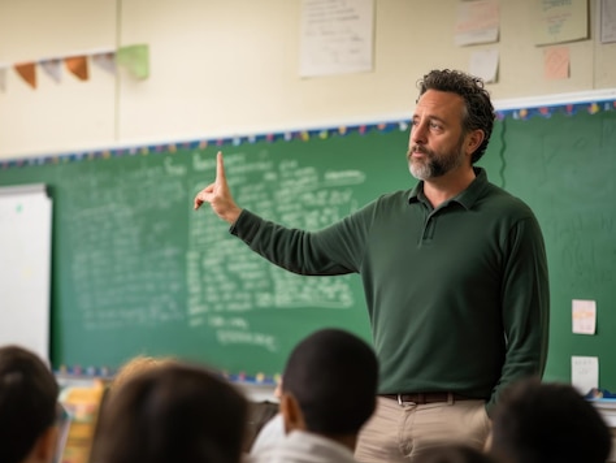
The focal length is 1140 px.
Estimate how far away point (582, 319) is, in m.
4.309
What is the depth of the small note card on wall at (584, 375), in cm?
429.7
